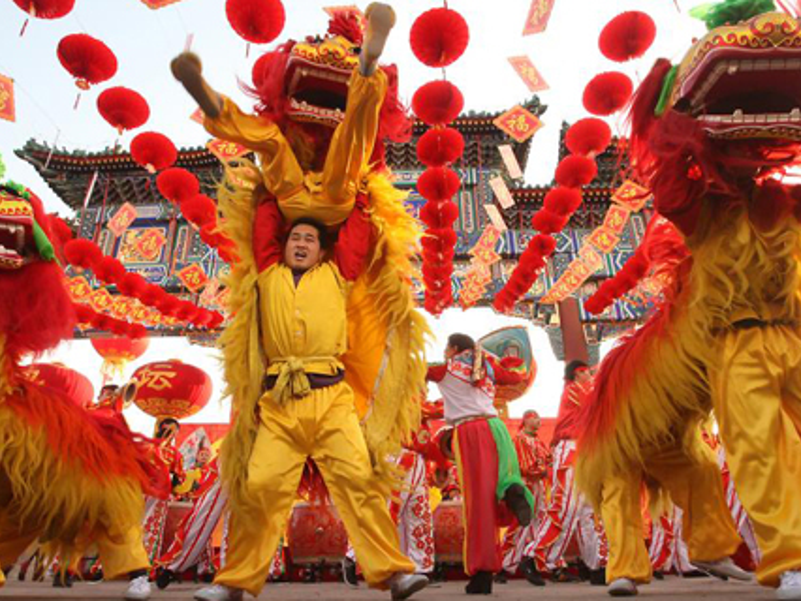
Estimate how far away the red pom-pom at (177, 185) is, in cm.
474.6
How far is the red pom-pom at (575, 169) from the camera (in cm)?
503.1
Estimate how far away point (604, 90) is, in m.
4.180
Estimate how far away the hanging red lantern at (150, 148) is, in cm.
456.2
